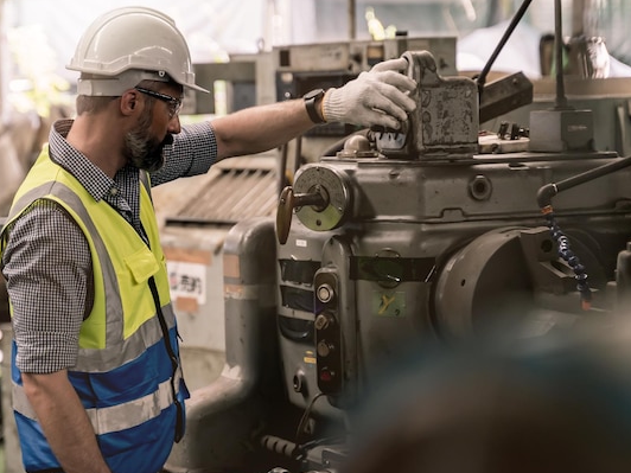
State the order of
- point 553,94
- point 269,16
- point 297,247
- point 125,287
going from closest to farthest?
point 125,287 < point 297,247 < point 553,94 < point 269,16

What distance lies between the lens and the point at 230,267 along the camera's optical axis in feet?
10.6

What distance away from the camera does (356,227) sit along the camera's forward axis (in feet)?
8.78

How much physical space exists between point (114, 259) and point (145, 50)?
47 centimetres

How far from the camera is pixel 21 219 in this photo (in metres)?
2.29

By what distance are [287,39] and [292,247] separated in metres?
5.68

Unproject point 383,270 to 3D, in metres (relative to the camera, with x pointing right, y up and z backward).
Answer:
(0.16, -0.08, -2.61)

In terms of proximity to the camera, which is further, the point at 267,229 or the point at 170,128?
the point at 267,229

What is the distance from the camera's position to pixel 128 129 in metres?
2.47

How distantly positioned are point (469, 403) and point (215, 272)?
309cm

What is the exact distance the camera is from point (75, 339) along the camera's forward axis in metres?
2.26

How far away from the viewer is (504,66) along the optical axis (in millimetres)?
5823

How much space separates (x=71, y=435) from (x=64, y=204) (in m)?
0.47

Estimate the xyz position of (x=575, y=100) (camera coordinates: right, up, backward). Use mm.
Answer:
(866, 454, -3753)

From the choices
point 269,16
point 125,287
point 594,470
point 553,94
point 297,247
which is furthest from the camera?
point 269,16

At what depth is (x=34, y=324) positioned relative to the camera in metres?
2.23

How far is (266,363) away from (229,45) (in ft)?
19.8

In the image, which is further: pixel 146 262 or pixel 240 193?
pixel 240 193

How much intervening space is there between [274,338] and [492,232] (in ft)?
2.85

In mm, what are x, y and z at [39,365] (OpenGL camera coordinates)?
(-548, -257, -2223)

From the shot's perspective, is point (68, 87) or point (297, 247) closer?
point (297, 247)

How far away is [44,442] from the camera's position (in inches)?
93.7

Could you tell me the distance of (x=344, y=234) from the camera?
269 cm
